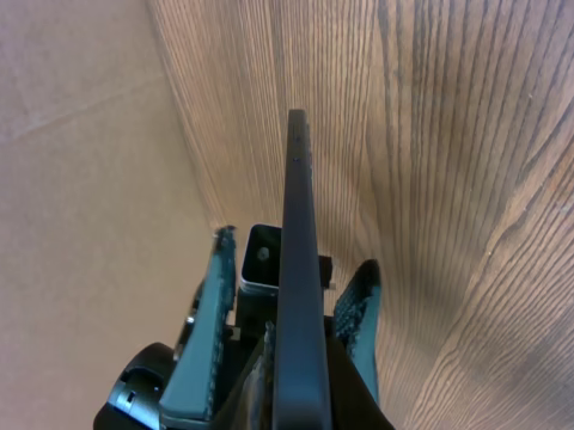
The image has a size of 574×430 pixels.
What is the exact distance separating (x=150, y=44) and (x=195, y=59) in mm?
59

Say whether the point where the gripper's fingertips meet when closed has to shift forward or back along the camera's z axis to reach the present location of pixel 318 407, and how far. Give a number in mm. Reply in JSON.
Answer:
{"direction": "back", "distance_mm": 30}

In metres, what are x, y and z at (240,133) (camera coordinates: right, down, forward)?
(-0.049, -0.088, 0.423)

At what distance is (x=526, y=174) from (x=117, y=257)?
0.45 m

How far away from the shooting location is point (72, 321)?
1.574ft

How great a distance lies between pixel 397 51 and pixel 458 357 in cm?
33.3

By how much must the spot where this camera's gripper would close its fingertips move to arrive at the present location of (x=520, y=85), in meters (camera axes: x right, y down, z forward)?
(0.133, -0.112, 0.125)

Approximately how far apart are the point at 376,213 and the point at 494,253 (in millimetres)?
108

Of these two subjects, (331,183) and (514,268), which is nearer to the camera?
(514,268)

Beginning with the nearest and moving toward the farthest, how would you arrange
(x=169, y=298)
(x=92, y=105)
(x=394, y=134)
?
(x=394, y=134) → (x=92, y=105) → (x=169, y=298)

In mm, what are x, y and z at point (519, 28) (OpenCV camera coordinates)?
(129, -104, 204)

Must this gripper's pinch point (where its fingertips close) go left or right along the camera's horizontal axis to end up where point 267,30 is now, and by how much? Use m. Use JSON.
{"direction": "left", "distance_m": 0.022}

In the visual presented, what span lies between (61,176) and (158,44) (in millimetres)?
169

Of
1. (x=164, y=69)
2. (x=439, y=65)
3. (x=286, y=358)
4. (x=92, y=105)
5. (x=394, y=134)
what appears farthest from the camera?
(x=164, y=69)

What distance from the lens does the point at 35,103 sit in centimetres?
35.4

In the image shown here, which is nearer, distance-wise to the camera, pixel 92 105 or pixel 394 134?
pixel 394 134

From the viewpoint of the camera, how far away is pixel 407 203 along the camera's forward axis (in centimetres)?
33.1

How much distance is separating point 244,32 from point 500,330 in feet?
1.17

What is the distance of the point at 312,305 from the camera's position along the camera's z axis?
0.269 feet

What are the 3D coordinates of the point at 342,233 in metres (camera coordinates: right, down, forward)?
(0.061, 0.020, 0.414)

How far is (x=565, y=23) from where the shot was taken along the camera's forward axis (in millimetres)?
190

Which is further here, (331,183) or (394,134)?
(331,183)

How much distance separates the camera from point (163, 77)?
44.4 cm

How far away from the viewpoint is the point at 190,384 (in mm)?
159

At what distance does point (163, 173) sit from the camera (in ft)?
1.64

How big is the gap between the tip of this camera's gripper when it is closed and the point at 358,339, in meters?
0.06

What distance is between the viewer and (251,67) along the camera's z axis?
35.3 centimetres
